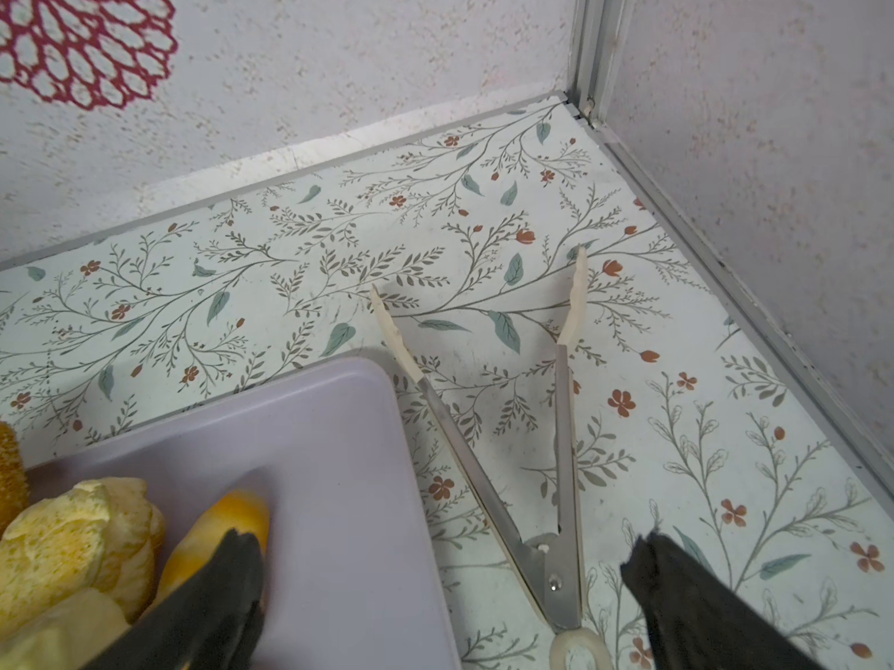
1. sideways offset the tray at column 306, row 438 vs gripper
left by 4 in
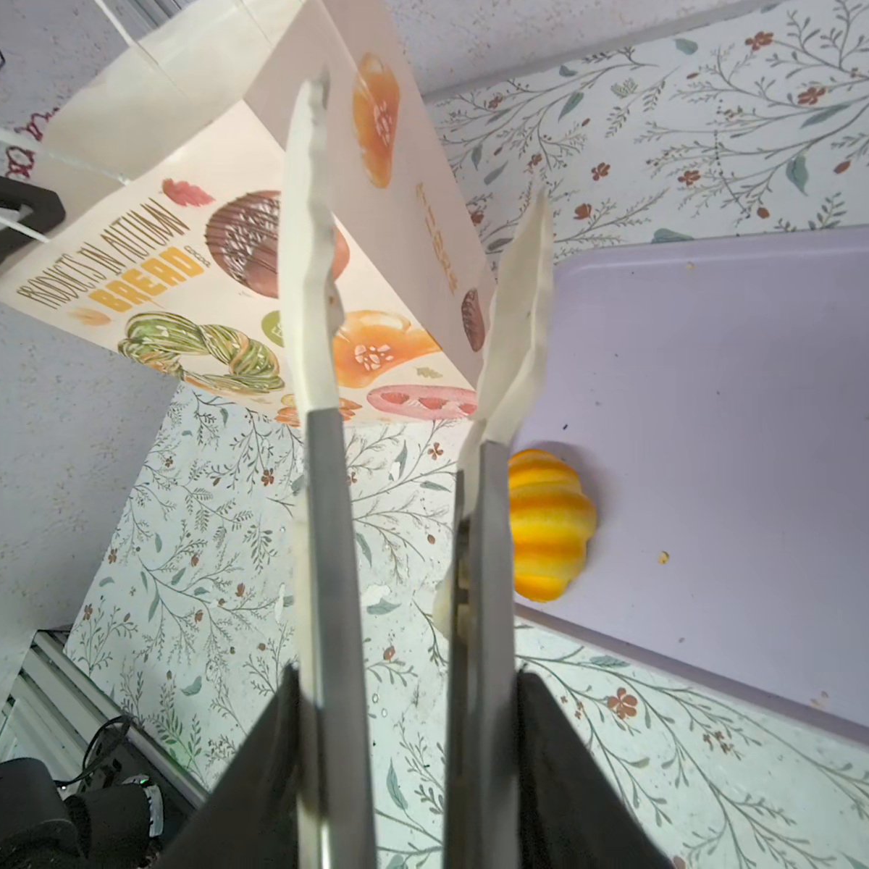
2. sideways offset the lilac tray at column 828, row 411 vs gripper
right by 9 in
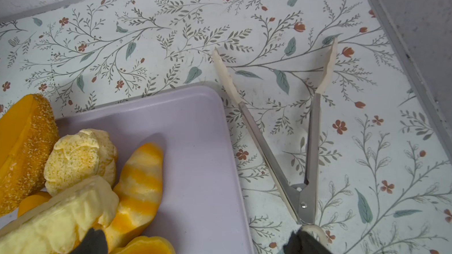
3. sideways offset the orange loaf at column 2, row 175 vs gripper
left by 9 in
